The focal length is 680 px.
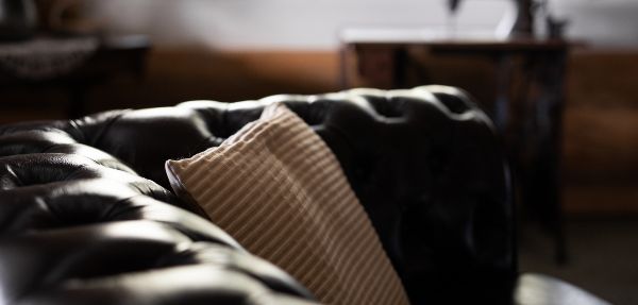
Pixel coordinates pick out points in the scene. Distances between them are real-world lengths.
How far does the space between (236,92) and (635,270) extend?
154cm

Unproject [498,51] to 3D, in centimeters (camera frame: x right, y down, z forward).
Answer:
(54, -31, 205)

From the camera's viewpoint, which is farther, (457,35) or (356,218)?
(457,35)

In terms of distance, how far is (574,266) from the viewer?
2.09 metres

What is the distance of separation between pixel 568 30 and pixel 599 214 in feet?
2.36

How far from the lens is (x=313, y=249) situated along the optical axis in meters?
0.72

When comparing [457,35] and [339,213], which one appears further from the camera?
[457,35]

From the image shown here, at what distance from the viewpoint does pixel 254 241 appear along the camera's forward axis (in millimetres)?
685

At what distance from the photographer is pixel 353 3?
264cm

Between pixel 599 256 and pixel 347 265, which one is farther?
pixel 599 256

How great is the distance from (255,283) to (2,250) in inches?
7.2

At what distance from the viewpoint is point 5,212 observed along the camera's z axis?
1.65 feet

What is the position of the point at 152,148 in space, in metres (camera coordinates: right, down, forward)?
(-0.21, -0.01, 0.87)

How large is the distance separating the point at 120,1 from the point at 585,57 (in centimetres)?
180

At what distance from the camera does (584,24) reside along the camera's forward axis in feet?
8.67

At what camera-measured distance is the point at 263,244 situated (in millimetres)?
690

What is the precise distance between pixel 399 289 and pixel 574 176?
2.02m

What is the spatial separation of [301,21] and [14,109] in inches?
44.7

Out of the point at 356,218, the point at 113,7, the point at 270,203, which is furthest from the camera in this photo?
the point at 113,7

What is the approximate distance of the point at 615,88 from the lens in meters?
2.63

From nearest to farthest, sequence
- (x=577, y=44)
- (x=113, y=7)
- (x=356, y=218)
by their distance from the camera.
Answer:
(x=356, y=218)
(x=577, y=44)
(x=113, y=7)

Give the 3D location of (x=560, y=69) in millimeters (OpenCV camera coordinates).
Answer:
(735, -252, 2051)

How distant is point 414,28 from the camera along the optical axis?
2.65m
